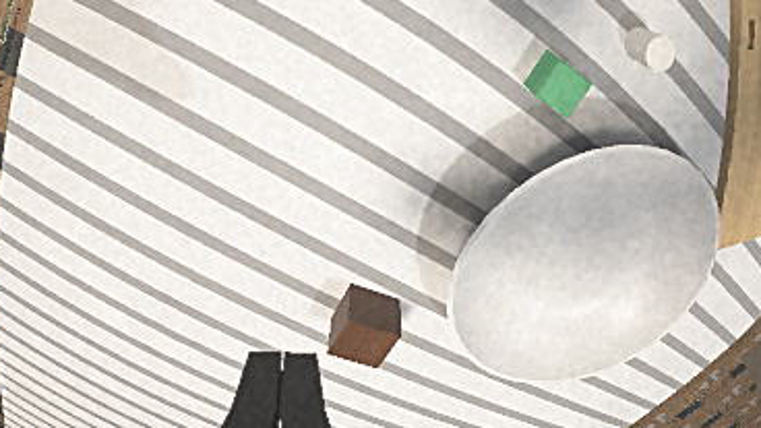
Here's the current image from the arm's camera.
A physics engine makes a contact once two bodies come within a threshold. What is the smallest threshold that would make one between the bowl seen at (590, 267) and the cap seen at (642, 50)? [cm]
roughly 3.3 cm
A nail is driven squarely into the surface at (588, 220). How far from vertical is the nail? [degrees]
roughly 0 deg
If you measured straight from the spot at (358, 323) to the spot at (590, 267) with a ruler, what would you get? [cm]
roughly 13.8 cm
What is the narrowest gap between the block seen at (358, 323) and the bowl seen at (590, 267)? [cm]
roughly 2.6 cm
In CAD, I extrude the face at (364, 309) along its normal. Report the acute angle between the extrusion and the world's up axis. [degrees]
roughly 90 deg
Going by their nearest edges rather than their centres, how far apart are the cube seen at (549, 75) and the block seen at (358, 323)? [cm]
roughly 13.7 cm
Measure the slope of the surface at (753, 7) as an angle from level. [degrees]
roughly 0 deg
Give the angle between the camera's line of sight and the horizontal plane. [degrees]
roughly 58 deg
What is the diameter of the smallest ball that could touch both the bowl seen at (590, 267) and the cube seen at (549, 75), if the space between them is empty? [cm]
roughly 1.6 cm
